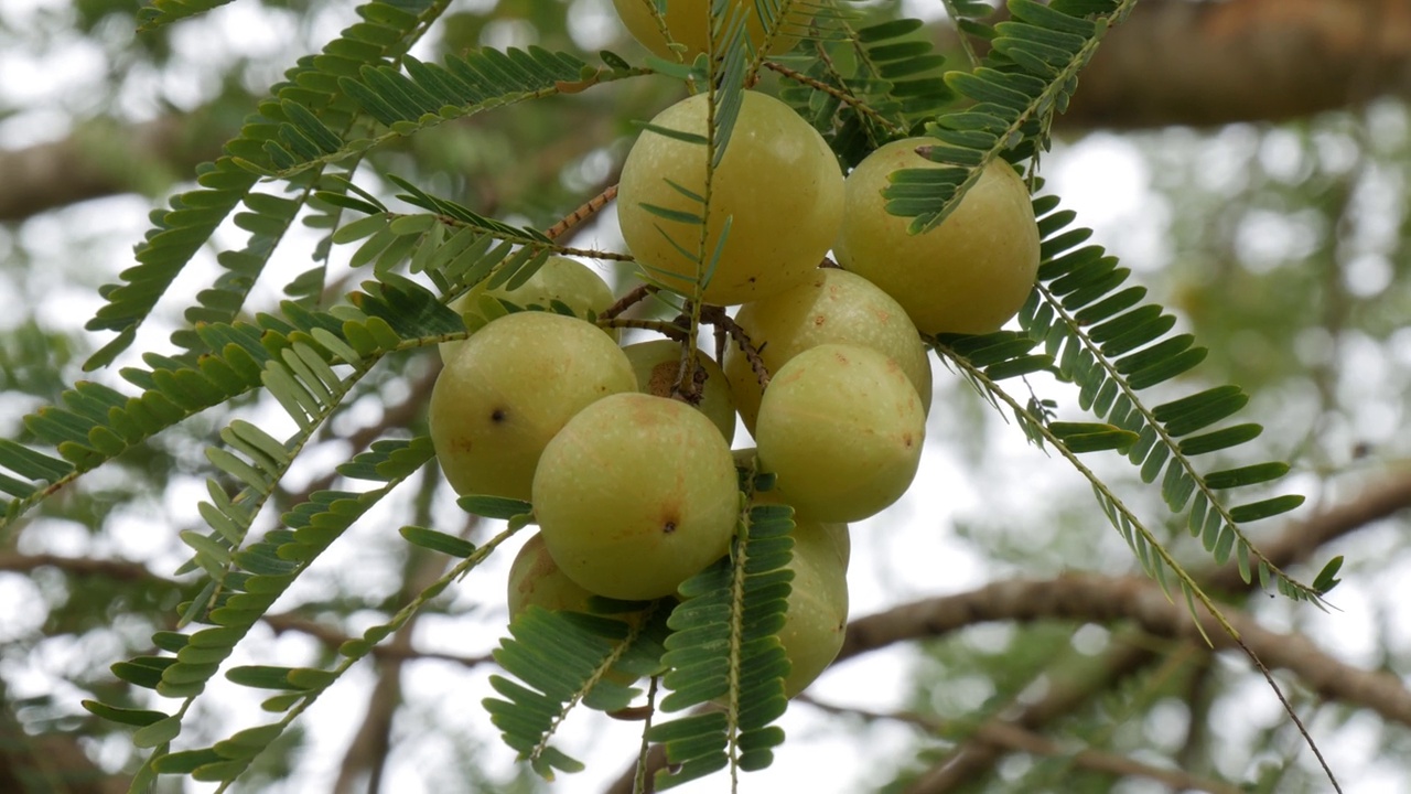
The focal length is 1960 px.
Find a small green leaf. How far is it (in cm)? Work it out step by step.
Position in the image: (1246, 475)
Opposite edges: (1205, 482), (1288, 468)
Apparent span = √((1288 − 1205)² + (482 − 468)²) = 84 px
Actual span ≈ 1.2 cm
Distance from the camera = focal length × actual span / apparent span = 1960 × 1.2 / 84 = 28.0 cm
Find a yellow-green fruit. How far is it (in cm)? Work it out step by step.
Position in the image: (744, 192)
Opposite edges: (617, 206), (840, 192)
Apparent span = √((840 − 617)² + (206 − 192)²) = 223 px
Actual span ≈ 3.1 cm
Distance from the camera = focal length × actual span / apparent span = 1960 × 3.1 / 223 = 27.2 cm
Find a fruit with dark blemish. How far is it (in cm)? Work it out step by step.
Position in the image: (518, 397)
Opposite edges: (441, 465), (595, 326)
Apparent span = √((595 − 441)² + (465 − 326)²) = 207 px
Actual span ≈ 2.9 cm
Distance from the camera = focal length × actual span / apparent span = 1960 × 2.9 / 207 = 27.5 cm
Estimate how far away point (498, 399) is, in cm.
27.3
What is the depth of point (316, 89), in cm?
32.1
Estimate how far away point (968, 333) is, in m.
0.302
